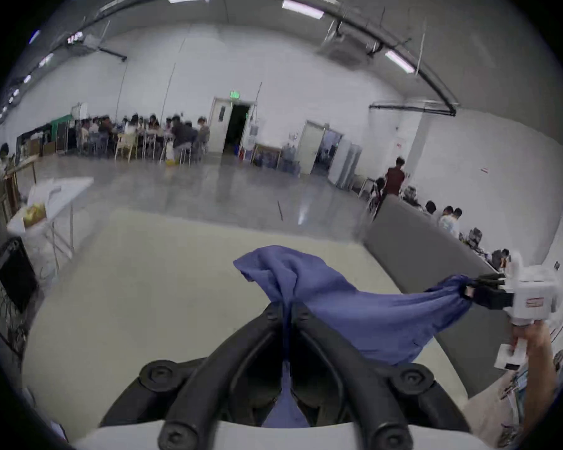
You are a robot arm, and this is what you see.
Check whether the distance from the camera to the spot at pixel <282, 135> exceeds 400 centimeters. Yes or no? yes
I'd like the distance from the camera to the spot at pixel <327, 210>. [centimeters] ~375.7 centimeters
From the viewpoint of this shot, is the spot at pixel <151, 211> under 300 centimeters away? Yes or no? yes
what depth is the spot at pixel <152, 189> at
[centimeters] ~238.4 centimeters
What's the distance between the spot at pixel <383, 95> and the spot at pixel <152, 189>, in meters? ~8.944 meters
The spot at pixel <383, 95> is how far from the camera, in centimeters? ~565.2 centimeters
